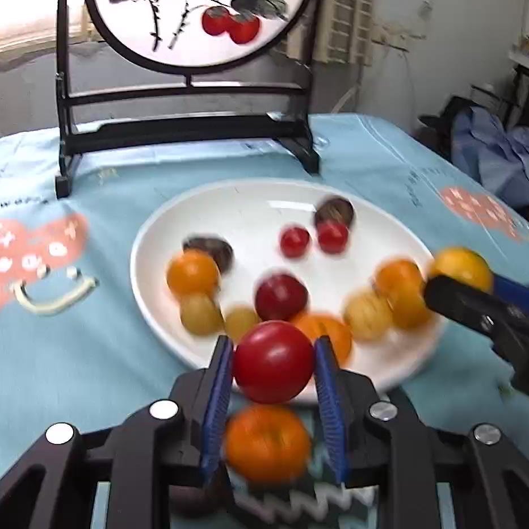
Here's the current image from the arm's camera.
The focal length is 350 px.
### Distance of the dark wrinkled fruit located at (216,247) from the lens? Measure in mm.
279 mm

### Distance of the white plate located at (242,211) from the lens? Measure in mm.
354 mm

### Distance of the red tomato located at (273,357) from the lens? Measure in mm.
110 mm

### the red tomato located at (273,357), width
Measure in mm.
29 mm

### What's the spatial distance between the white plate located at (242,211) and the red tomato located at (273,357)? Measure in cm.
25.8 cm

